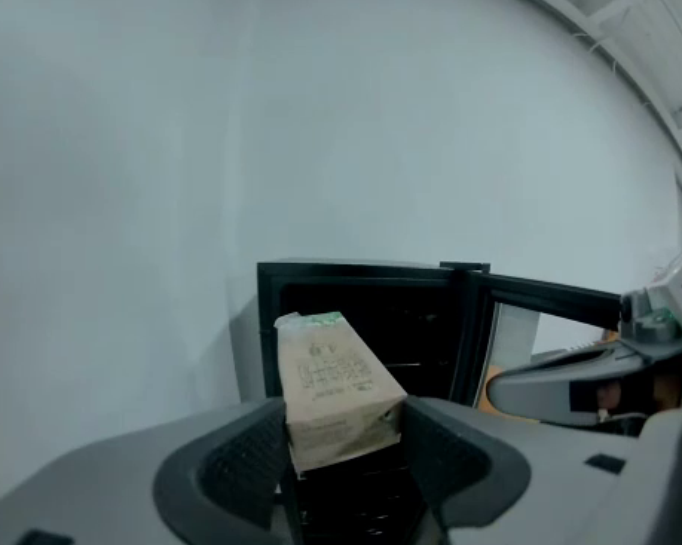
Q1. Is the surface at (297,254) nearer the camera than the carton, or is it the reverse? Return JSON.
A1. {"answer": "carton"}

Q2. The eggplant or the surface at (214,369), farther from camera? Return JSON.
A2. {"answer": null}

